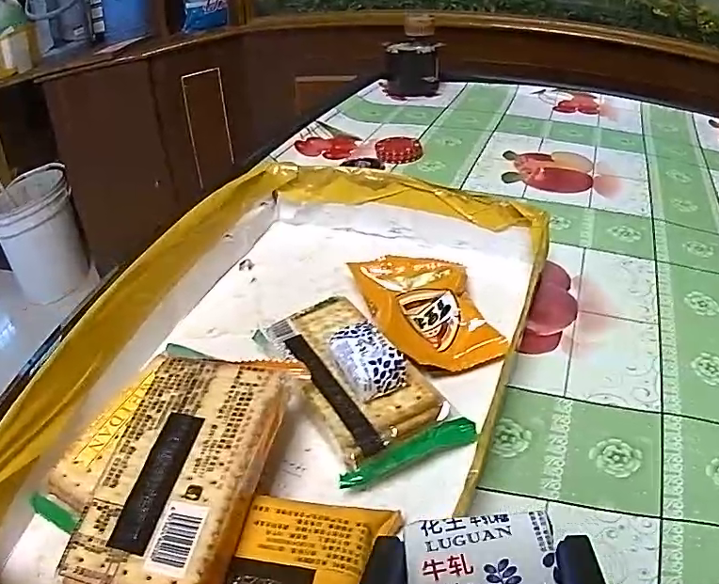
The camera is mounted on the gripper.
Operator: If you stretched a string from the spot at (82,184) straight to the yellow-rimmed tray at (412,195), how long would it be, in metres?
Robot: I get 1.556 m.
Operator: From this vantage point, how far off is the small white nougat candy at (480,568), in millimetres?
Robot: Estimated at 100 mm.
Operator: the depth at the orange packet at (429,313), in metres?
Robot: It's roughly 0.275 m from the lens.
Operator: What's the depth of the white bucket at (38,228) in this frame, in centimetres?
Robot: Its depth is about 164.8 cm.
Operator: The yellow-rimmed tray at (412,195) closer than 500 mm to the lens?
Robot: yes
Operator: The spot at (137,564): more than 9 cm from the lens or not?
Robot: yes
